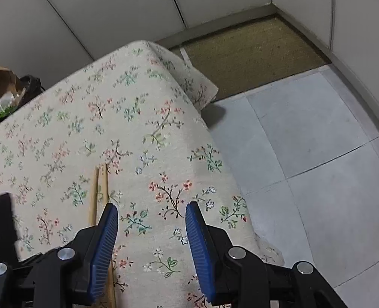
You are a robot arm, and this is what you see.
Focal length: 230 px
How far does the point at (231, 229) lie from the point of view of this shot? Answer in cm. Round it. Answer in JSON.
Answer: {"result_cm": 23}
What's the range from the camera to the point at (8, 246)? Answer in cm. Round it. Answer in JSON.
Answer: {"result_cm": 12}
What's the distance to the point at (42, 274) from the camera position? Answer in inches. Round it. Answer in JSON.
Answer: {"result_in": 2}
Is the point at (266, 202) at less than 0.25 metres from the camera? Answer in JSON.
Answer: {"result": false}
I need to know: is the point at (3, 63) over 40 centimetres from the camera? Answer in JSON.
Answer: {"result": true}
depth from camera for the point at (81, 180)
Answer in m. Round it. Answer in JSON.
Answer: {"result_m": 0.31}
